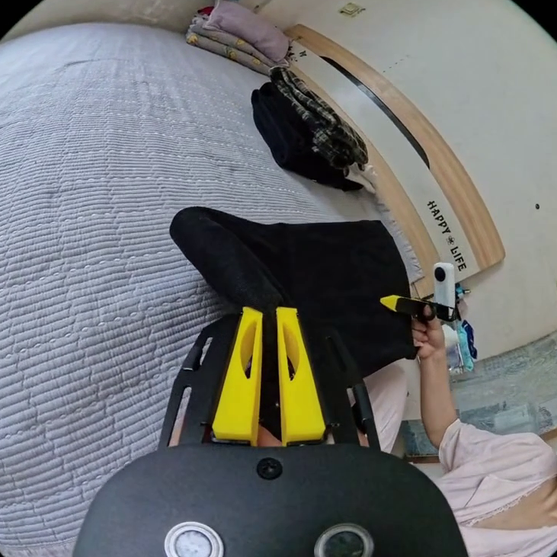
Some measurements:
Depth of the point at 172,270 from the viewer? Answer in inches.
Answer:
around 11.8 in
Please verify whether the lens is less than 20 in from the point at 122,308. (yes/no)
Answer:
yes
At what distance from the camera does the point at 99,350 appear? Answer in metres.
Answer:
around 0.189 m
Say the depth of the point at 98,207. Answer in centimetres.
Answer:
around 25.4 cm
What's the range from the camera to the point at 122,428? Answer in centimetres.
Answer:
around 17.0 cm
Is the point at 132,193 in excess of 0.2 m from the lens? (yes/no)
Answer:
yes
